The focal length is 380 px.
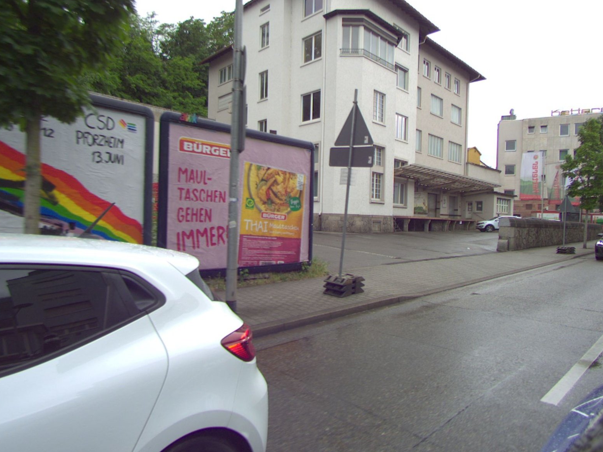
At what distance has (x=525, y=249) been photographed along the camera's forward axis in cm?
2015

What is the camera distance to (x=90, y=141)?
5.62 meters

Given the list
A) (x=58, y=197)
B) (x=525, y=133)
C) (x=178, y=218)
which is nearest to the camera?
(x=58, y=197)

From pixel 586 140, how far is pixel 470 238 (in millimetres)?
8192

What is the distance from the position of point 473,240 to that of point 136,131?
845 inches

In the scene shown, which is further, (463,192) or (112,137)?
(463,192)

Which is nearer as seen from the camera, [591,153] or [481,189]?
[591,153]

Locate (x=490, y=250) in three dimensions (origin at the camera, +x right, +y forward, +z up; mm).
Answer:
(8814, 18664, -1084)

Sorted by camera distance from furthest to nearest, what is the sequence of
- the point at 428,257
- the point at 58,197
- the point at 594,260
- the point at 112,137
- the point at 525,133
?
the point at 525,133, the point at 594,260, the point at 428,257, the point at 112,137, the point at 58,197

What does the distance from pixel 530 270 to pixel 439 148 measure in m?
31.8

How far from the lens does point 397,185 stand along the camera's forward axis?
34194 mm

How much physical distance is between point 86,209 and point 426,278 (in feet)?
25.6

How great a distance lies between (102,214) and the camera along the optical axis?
19.0ft

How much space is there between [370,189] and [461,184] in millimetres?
19121

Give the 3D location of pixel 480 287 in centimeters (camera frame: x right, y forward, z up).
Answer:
(408, 913, -136)

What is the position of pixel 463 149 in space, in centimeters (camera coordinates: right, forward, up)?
(1870, 4588, 855)

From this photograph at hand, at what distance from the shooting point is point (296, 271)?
8.82 m

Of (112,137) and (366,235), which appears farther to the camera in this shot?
(366,235)

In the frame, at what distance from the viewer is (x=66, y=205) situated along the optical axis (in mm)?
5420

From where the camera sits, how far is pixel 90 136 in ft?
18.4

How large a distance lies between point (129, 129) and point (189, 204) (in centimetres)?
158

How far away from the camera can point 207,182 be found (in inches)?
280

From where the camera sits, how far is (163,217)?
6399 mm
